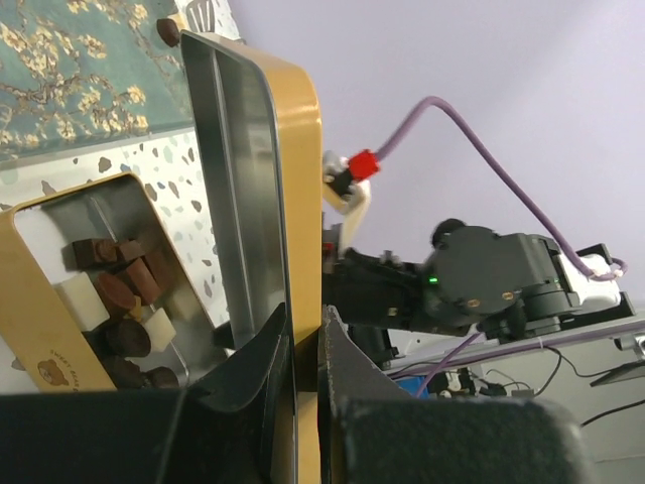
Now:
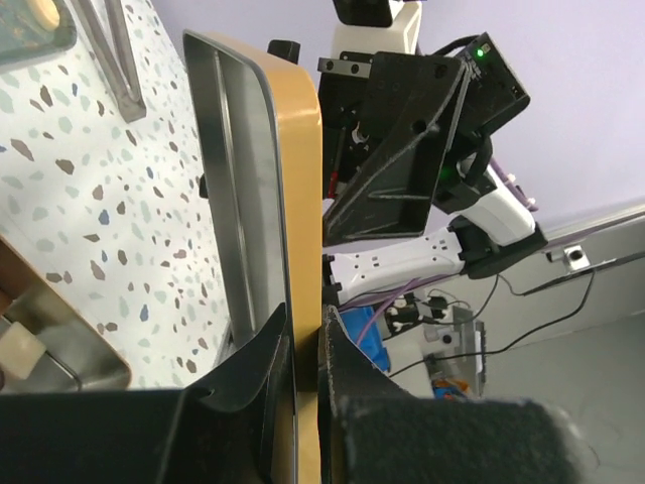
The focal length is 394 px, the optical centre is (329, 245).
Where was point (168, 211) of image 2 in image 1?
hidden
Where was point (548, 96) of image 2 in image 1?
[609, 182]
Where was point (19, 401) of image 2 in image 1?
on the gripper
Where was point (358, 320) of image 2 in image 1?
[412, 390]
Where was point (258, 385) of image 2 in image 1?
on the gripper
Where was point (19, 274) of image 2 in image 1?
[172, 270]
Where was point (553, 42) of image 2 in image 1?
[611, 135]
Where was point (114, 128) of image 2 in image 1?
hidden
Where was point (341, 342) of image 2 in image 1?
on the gripper
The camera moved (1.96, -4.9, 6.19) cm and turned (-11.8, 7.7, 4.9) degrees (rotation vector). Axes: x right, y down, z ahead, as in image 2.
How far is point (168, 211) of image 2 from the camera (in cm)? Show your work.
Same point in image 1: hidden, so can't triangulate
Depth ≈ 50.1 cm
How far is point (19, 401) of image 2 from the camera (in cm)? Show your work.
Same point in image 1: it moves with the camera, so can't triangulate
Depth ≈ 3.3 cm
